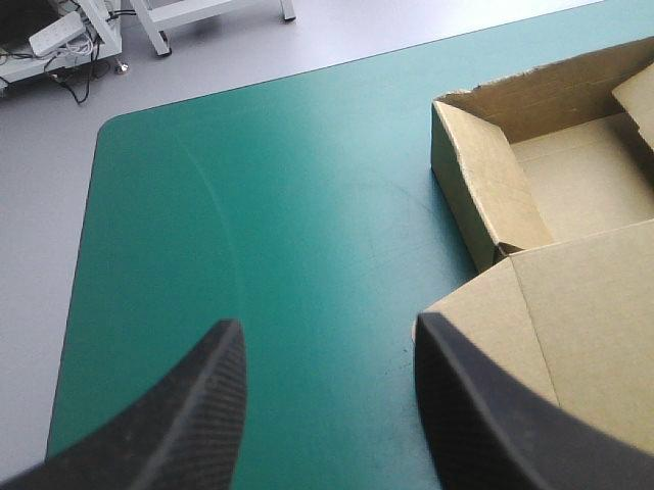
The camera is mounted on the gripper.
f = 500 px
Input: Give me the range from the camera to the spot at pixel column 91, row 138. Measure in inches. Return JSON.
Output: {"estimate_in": 75.3}
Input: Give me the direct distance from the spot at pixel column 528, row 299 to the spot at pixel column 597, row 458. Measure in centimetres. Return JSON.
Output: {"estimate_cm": 30.7}
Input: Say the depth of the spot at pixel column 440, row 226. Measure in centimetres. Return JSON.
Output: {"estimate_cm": 54.5}
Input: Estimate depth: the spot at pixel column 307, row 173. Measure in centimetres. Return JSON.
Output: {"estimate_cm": 61.6}
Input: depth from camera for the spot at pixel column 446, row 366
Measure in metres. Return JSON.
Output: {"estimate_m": 0.092}
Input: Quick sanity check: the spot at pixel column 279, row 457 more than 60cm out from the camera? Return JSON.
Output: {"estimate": false}
